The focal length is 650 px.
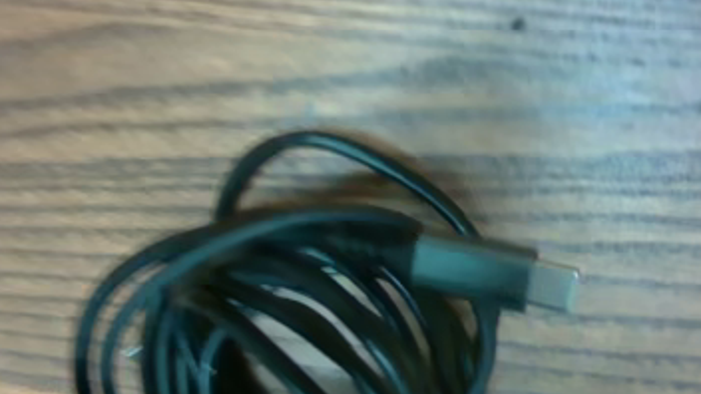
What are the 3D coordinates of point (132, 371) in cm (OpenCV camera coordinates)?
(-6.8, 5.4, 19.4)

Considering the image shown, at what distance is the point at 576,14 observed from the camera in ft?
0.551

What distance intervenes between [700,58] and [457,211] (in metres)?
0.069

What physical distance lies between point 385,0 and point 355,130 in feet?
0.114

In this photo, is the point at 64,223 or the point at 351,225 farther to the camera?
the point at 64,223

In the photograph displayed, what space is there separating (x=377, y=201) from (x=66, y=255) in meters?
0.100

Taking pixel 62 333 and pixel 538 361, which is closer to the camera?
pixel 538 361

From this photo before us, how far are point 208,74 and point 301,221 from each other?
58mm

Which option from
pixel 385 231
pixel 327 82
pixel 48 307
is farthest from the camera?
pixel 48 307

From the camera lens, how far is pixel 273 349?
0.157 m

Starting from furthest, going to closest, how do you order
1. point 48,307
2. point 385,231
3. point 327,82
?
point 48,307
point 327,82
point 385,231

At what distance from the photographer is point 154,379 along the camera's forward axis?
0.544 feet

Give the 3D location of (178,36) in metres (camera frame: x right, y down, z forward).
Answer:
(-0.049, -0.046, 0.188)

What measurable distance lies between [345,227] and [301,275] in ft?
0.053

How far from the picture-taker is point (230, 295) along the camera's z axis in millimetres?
162

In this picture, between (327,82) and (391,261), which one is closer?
(391,261)

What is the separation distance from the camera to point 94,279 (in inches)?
7.76

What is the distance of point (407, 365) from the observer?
15.5 centimetres

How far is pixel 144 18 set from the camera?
190mm

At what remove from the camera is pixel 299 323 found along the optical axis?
160 millimetres

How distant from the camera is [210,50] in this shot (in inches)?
7.35

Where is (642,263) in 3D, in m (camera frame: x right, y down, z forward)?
(0.075, 0.017, 0.167)

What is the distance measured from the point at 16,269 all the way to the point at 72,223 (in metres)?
0.026
